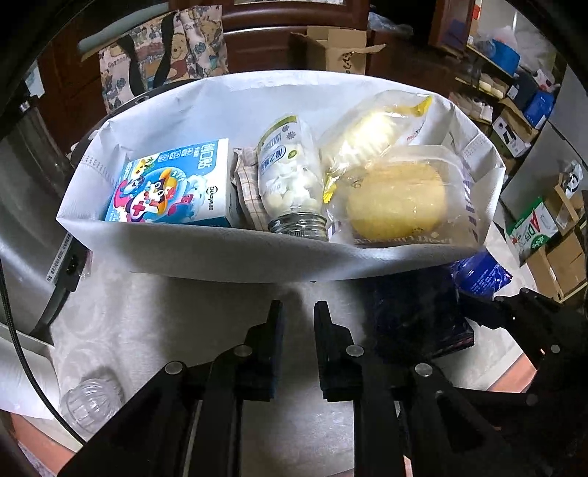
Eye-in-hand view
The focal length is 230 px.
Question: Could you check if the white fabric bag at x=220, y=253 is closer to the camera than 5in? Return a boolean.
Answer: True

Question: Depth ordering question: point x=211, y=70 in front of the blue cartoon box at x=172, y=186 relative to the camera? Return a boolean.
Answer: False

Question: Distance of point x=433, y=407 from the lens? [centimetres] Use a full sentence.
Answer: Point x=433, y=407 sits 4.6cm from the camera.

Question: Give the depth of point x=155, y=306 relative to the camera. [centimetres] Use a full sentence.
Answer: From where the picture was taken, point x=155, y=306 is about 15.2cm away.

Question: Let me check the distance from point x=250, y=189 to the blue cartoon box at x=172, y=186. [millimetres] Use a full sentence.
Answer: The Euclidean distance from point x=250, y=189 to the blue cartoon box at x=172, y=186 measures 55mm.

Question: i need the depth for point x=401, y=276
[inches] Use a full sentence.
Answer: Point x=401, y=276 has a depth from the camera of 5.7in.

